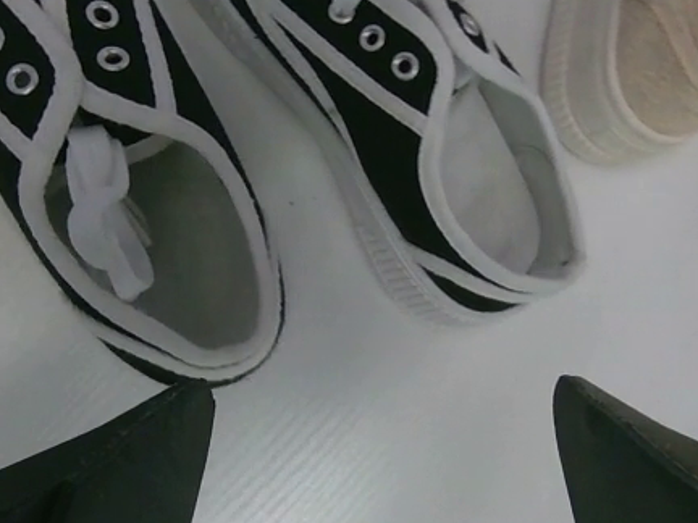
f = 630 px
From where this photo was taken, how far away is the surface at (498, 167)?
26.2 cm
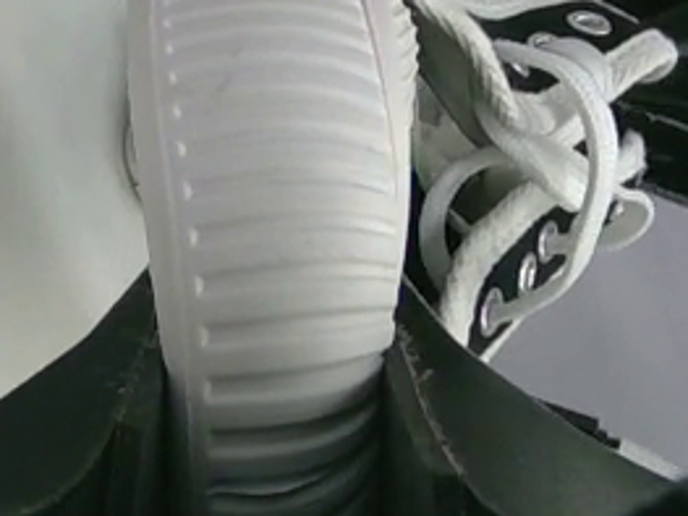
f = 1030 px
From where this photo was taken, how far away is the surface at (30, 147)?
42.2 cm
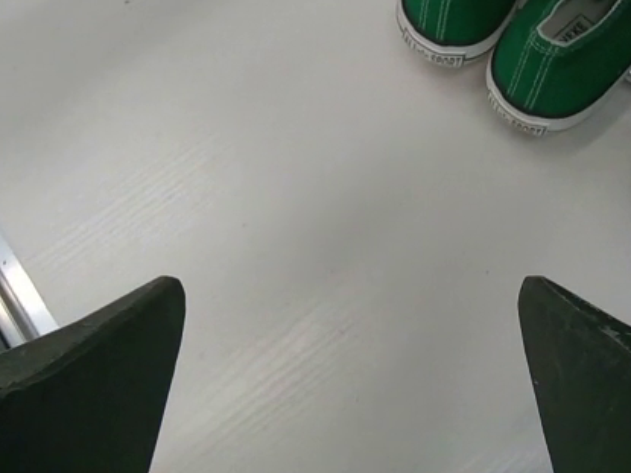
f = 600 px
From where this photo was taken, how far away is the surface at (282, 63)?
39.6 cm
